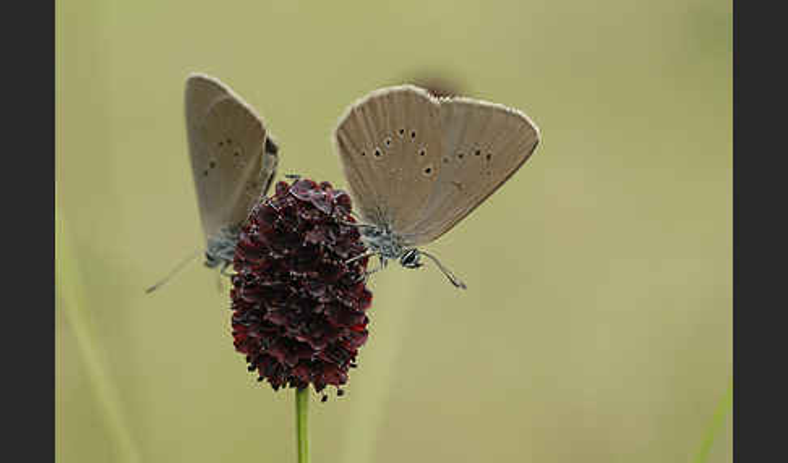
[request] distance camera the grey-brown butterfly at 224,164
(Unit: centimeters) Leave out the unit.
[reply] 13.2
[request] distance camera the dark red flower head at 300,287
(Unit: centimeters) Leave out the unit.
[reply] 12.1
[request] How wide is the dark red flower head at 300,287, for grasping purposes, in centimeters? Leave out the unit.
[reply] 1.3
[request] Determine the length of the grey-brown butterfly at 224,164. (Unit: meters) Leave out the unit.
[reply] 0.019
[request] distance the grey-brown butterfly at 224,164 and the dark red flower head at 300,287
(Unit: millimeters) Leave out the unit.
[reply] 18
